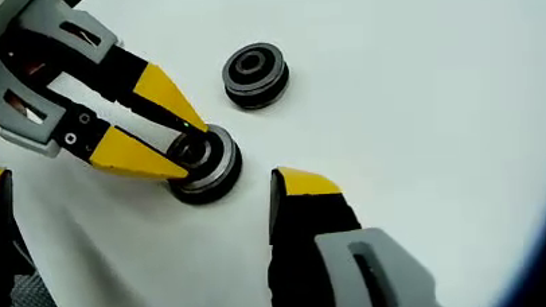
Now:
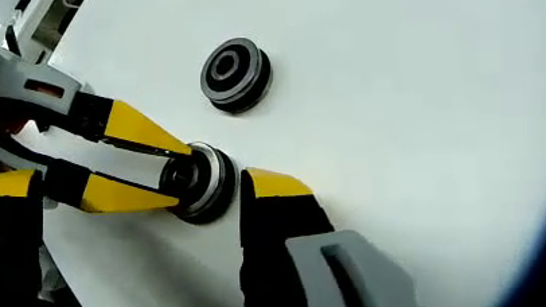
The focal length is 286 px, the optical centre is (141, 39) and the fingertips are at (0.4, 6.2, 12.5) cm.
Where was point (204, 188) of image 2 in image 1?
[212, 168]
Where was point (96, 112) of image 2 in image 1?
[128, 69]
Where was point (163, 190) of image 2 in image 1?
[173, 160]
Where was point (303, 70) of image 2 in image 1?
[319, 85]
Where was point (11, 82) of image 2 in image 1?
[46, 19]
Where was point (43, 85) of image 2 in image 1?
[79, 30]
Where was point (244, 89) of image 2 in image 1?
[263, 87]
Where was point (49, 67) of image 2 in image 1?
[87, 16]
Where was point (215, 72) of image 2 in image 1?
[240, 65]
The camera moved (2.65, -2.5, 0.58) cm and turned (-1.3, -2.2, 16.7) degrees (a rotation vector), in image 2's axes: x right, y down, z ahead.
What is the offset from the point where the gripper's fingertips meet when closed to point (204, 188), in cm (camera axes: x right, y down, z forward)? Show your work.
In image 1: (212, 168)
Lens distortion: too large to triangulate
Estimated depth: about 12.1 cm
Right of the camera: about 3.0 cm
Down from the camera: about 7.1 cm
Offset = (right, down, depth) - fingertips = (3.0, 7.1, 12.1) - (0.4, 6.2, 12.5) = (2.6, 0.9, -0.4) cm
Between the fingers? maybe
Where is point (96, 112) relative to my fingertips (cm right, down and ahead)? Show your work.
In image 1: (128, 69)
Lens distortion: small
Without the rotation = (128, 69) rotated by (1.3, 2.2, -16.7) degrees = (147, 63)
Disparity in x = 147 - 96 = 51 px
Pixels from centre = 147 - 141 = 6 px
Depth = (focal length * move right - pixels from centre * move ahead) / disparity = (286 * 2.65 - 6 * 0.58) / 51 = (757.9 - 3.48) / 51 = 754.42 / 51 = 14.8 cm
Right of the camera = (x - centre x) * depth / focal length = (96 - 141) * 14.8 / 286 = -2.3 cm
Down from the camera = (y - centre y) * depth / focal length = (112 - 39) * 14.8 / 286 = 3.8 cm
Offset = (right, down, depth) - fingertips = (-2.3, 3.8, 14.8) - (0.4, 6.2, 12.5) = (-2.7, -2.4, 2.3) cm
Between the fingers? no
